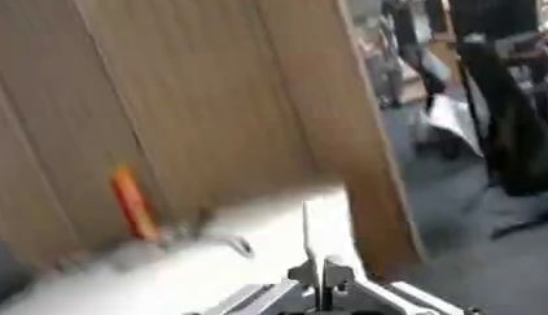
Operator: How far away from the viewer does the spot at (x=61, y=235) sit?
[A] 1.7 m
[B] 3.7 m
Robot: [A] 1.7 m
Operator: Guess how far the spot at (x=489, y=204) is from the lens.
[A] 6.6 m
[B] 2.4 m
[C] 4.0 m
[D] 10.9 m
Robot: [B] 2.4 m
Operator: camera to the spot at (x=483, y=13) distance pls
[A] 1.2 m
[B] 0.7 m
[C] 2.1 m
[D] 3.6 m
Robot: [C] 2.1 m
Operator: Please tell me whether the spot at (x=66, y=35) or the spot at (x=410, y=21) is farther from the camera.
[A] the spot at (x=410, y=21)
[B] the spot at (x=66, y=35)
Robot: [A] the spot at (x=410, y=21)
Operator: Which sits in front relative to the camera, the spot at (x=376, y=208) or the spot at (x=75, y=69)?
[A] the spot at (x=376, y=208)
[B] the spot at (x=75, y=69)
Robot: [A] the spot at (x=376, y=208)
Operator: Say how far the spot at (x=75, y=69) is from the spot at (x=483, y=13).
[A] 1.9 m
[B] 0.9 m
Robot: [A] 1.9 m
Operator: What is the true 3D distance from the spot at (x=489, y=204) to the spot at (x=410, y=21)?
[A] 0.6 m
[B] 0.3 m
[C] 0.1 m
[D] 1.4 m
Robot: [D] 1.4 m
